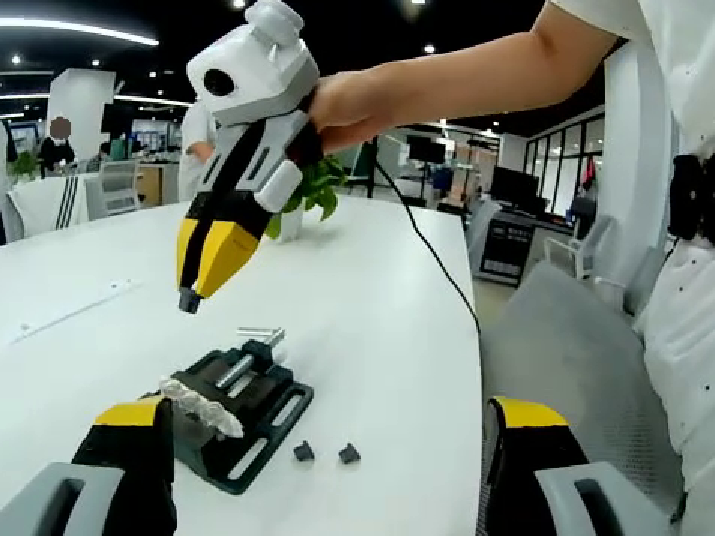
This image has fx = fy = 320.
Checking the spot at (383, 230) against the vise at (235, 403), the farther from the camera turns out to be the spot at (383, 230).
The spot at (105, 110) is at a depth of 106 inches.
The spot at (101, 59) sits 126 inches from the camera.
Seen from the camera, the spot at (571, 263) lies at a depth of 82 inches.
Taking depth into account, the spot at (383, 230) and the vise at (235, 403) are 40 inches apart.
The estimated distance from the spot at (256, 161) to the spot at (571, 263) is 102 inches.
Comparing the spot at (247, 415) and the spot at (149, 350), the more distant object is the spot at (149, 350).
